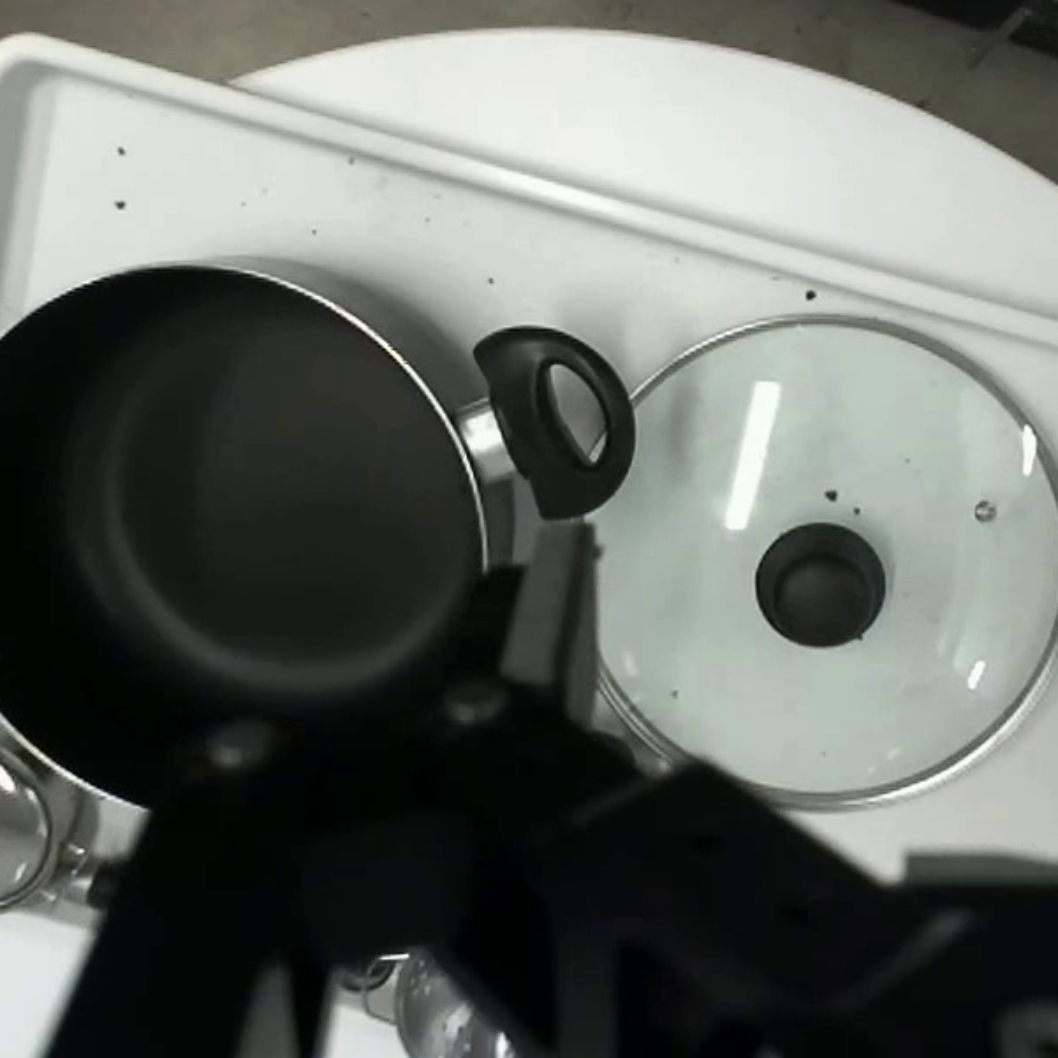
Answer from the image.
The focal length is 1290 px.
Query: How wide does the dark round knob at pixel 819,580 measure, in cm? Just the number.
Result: 6.3
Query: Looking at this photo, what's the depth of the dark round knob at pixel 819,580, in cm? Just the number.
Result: 60.6
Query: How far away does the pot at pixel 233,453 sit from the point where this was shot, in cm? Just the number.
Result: 65.7
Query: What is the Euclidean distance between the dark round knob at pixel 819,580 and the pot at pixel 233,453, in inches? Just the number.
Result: 12.0
